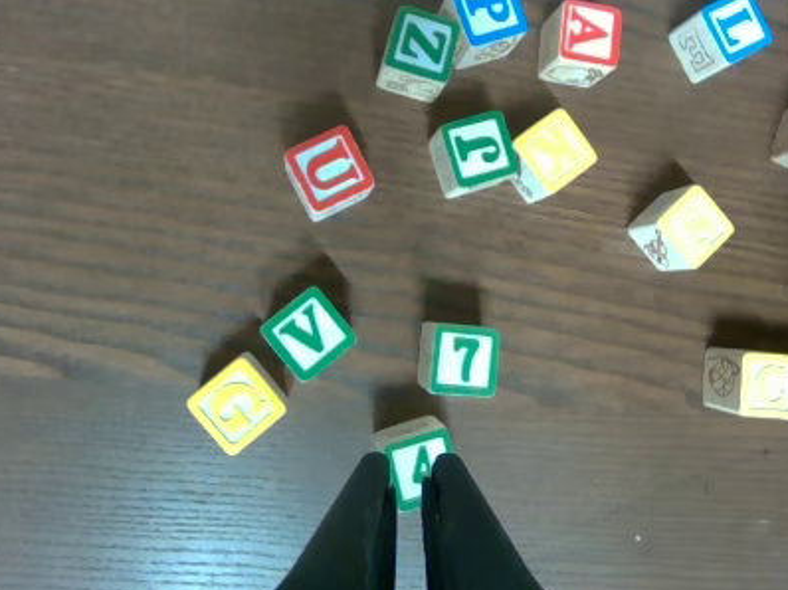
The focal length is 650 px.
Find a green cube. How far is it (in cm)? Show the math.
Pixel: (309, 333)
Edge pixels: (281, 357), (337, 312)
Span in pixels = sqrt((337 - 281)^2 + (357 - 312)^2) = 72 px
True span ≈ 3.0 cm
Distance = focal length * true span / span in pixels = 650 * 3.0 / 72 = 27.1 cm
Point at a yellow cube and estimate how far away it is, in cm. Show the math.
Pixel: (238, 400)
Edge pixels: (206, 431), (270, 378)
Span in pixels = sqrt((270 - 206)^2 + (431 - 378)^2) = 83 px
True span ≈ 3.3 cm
Distance = focal length * true span / span in pixels = 650 * 3.3 / 83 = 25.8 cm
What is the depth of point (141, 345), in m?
0.289
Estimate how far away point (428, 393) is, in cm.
30.9
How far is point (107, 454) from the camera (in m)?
0.284
